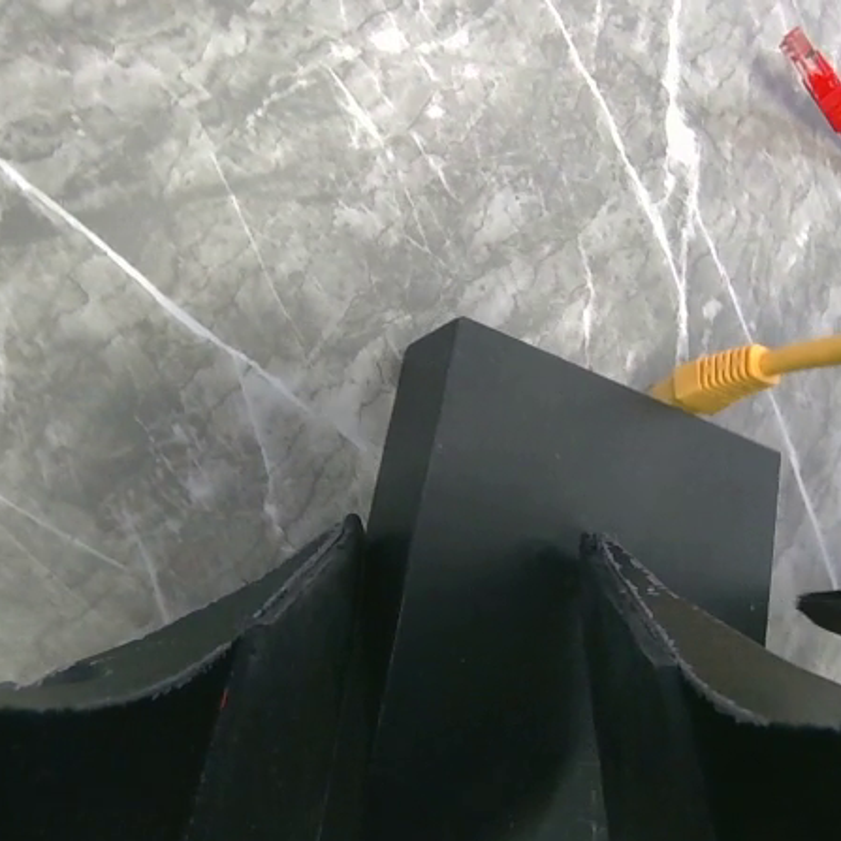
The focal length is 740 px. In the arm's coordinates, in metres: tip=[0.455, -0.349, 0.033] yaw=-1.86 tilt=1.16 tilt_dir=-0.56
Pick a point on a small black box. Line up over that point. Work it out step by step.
Small black box: pixel (559, 471)
Spot straight below the gripper: (470, 543)
Gap right in the image ≈ 0.015 m
Gap up in the image ≈ 0.015 m
Image right, in the arm's axes = (cos(yaw), sin(yaw)) = (cos(-1.86), sin(-1.86)) = (-0.285, -0.958)
Image up, in the arm's axes = (-sin(yaw), cos(yaw)) = (0.958, -0.285)
Move = gap right * image right + gap up * image up = 0.015 * (-0.285, -0.958) + 0.015 * (0.958, -0.285) = (0.010, -0.019) m
New position = tip + move = (0.455, -0.349) + (0.010, -0.019) = (0.465, -0.368) m
Distance to move = sqrt(0.010^2 + (-0.019)^2) = 0.021 m
Lined up to begin with (within 0.02 m)? 0.021 >= 0.02, so no
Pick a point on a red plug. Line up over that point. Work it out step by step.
Red plug: pixel (808, 53)
Spot straight below the gripper: (470, 543)
Gap right in the image ≈ 0.136 m
Gap up in the image ≈ 0.180 m
Image right, in the arm's axes = (cos(yaw), sin(yaw)) = (cos(-1.86), sin(-1.86)) = (-0.285, -0.958)
Image up, in the arm's axes = (-sin(yaw), cos(yaw)) = (0.958, -0.285)
Move = gap right * image right + gap up * image up = 0.136 * (-0.285, -0.958) + 0.180 * (0.958, -0.285) = (0.134, -0.182) m
New position = tip + move = (0.455, -0.349) + (0.134, -0.182) = (0.589, -0.531) m
Distance to move = sqrt(0.134^2 + (-0.182)^2) = 0.226 m
Lined up to begin with (within 0.02 m)? 0.226 >= 0.02, so no
